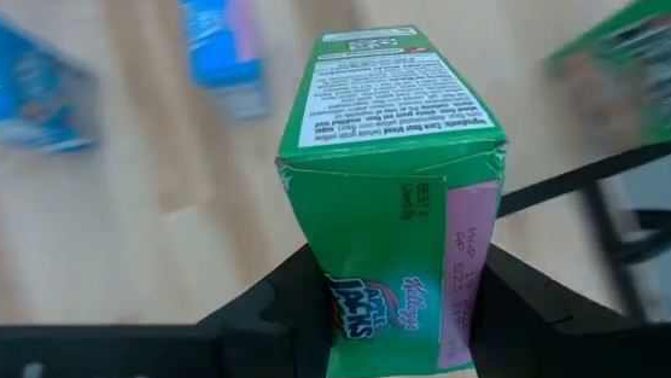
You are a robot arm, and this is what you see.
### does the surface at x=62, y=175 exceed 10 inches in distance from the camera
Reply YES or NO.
YES

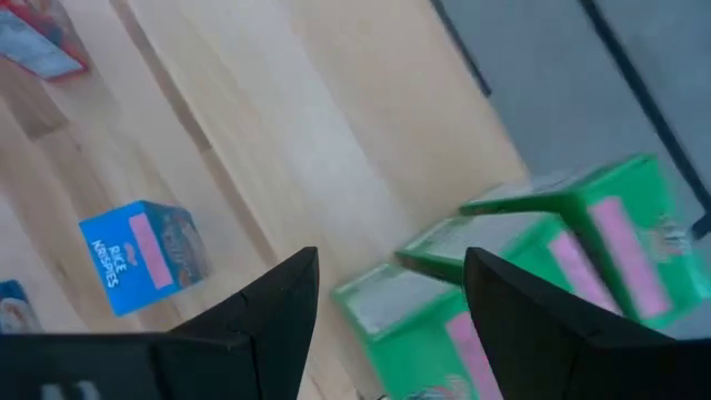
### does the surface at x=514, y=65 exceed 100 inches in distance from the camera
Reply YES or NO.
NO

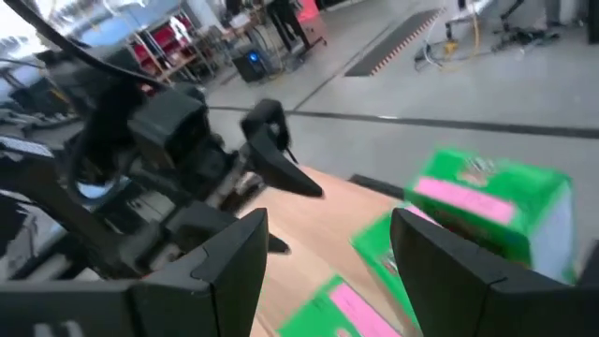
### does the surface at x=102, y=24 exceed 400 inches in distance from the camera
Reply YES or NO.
NO

